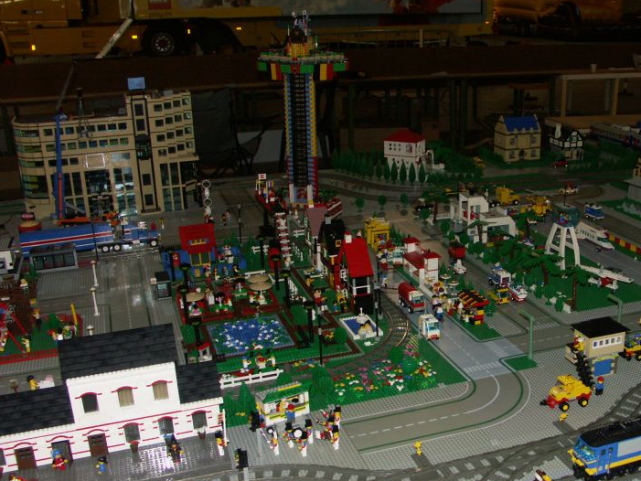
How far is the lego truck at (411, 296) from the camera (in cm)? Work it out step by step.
Edge pixels: (408, 281), (408, 312)
Real size ≈ 8.9 cm
Size in the image = 312 - 281 = 31 px
Focal length ≈ 760 px
Depth = focal length · real size / size in the image = 760 · 8.9 / 31 = 218.2 cm
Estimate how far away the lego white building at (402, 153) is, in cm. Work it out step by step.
Edge pixels: (383, 150), (426, 150)
Real size ≈ 21.4 cm
Size in the image = 426 - 383 = 43 px
Depth = focal length · real size / size in the image = 760 · 21.4 / 43 = 378.2 cm
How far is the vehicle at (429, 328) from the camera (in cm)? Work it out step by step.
Edge pixels: (429, 313), (429, 340)
Real size ≈ 7.1 cm
Size in the image = 340 - 313 = 27 px
Depth = focal length · real size / size in the image = 760 · 7.1 / 27 = 199.9 cm
